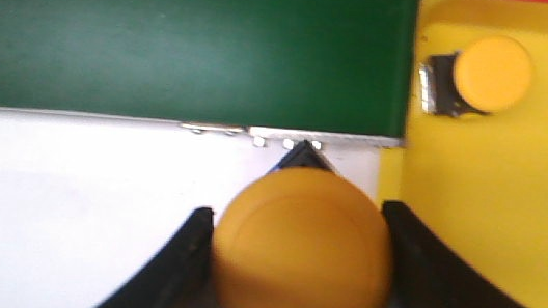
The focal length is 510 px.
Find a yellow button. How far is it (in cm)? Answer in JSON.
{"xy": [493, 67], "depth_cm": 24.3}
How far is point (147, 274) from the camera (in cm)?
8.5
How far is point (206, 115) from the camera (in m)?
0.241
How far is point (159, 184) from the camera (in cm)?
30.7
